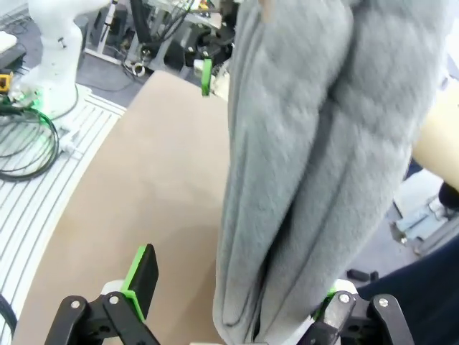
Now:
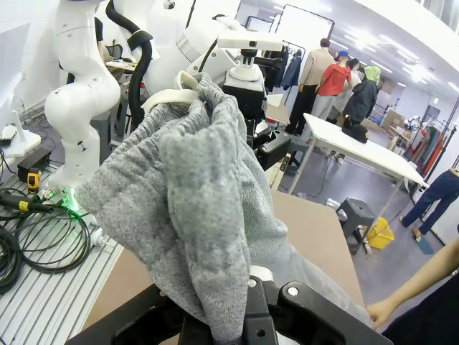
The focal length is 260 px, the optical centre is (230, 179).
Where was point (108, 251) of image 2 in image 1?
[77, 157]
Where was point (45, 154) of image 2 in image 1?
[19, 55]
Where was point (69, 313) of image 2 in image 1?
[33, 225]
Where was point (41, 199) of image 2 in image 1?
[11, 101]
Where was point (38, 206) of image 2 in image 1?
[8, 108]
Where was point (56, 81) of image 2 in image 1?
out of view
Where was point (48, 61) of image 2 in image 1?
out of view
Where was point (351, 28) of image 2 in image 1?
out of view
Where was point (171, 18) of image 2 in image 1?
out of view
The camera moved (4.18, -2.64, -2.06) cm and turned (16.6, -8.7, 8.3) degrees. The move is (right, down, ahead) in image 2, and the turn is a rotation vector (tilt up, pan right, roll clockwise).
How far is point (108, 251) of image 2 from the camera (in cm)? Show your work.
Same point in image 1: (77, 157)
Lens distortion: too large to triangulate
Depth ~ 64.6 cm
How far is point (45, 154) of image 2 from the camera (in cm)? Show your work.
Same point in image 1: (19, 55)
Lens distortion: too large to triangulate
Depth ~ 80.2 cm
